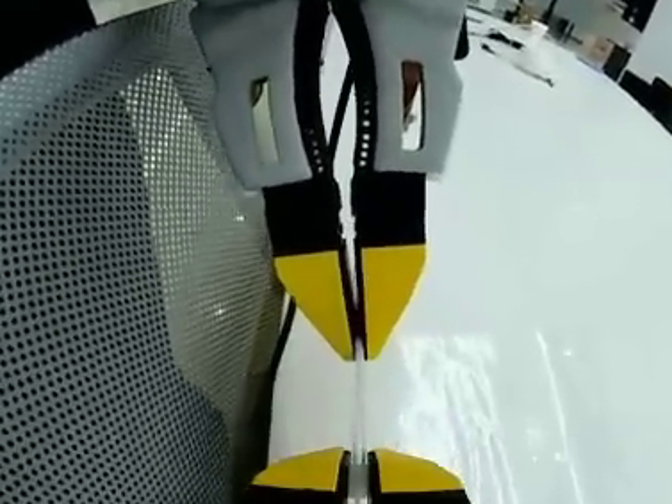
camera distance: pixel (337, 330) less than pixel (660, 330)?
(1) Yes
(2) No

1

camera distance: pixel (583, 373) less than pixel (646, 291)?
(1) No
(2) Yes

2

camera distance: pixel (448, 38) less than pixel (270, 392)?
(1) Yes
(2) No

1

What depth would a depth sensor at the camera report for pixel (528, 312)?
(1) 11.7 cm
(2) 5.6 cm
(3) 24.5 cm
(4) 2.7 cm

3

